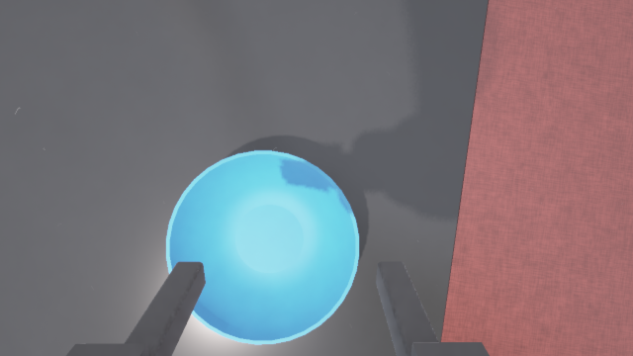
Gripper needs to go left or right to reach pixel (40, 331)? left
How far must the arm move sideways so the gripper is aligned with the bowl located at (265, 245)? left 3.5 centimetres
From the jaws, how far left or right is pixel (139, 218)? left 15.8 centimetres
Which horizontal and vertical shift centers the end effector on pixel (311, 86)? right 1.0 centimetres and up 7.4 centimetres
